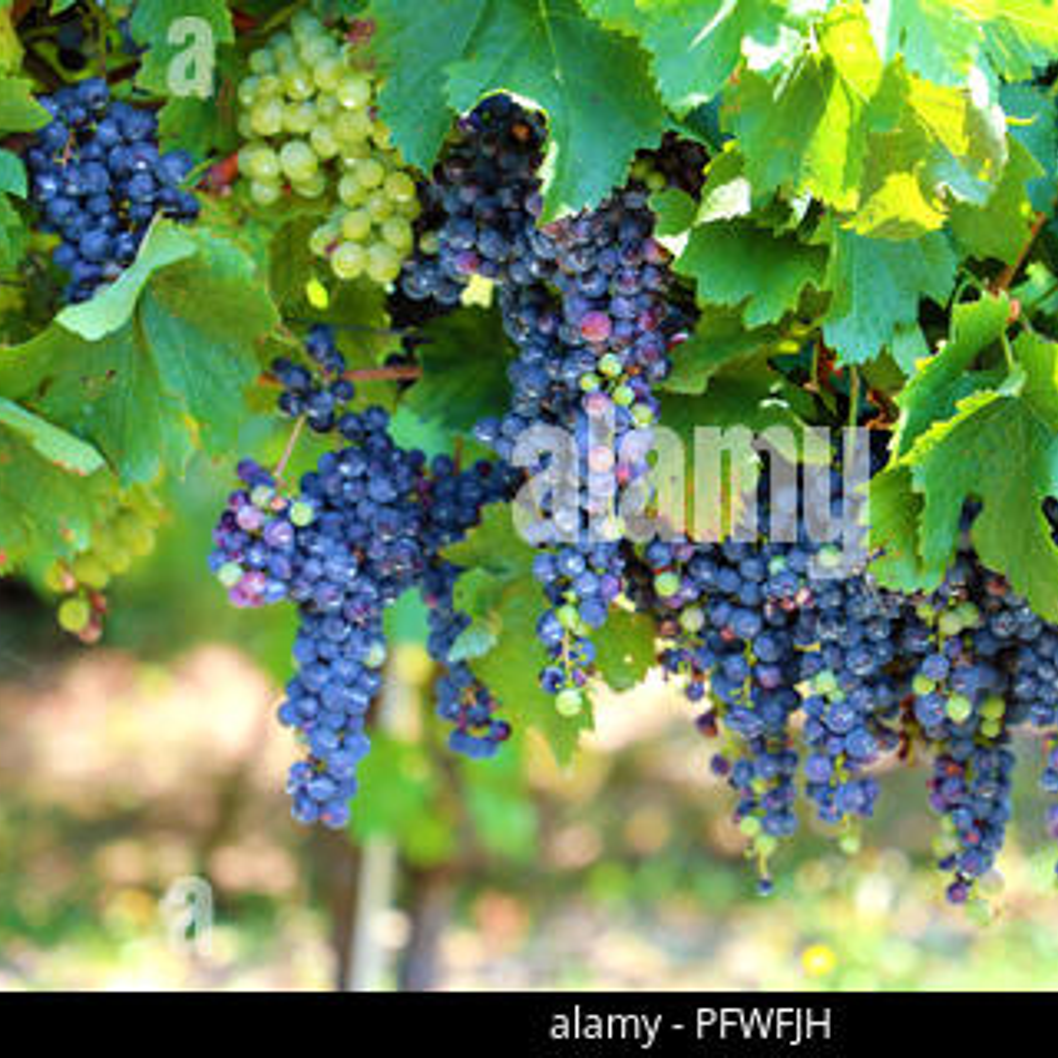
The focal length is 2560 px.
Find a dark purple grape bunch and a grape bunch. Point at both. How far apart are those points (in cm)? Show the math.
Dark purple grape bunch: at (447, 619), depth ≈ 119.7 cm
Grape bunch: at (332, 567), depth ≈ 112.7 cm
Difference across the image ≈ 5.1 cm
Depth difference = 119.7 - 112.7 = 7.0 cm
Distance = √(difference across the image² + depth difference²) = √(5.1² + 7.0²) = 8.7 cm
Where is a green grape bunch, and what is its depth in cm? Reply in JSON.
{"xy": [104, 563], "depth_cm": 128.7}
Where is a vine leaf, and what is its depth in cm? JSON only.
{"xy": [150, 355], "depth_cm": 109.4}
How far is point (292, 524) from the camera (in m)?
1.133
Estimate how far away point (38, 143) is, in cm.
111.6
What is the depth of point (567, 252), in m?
1.062
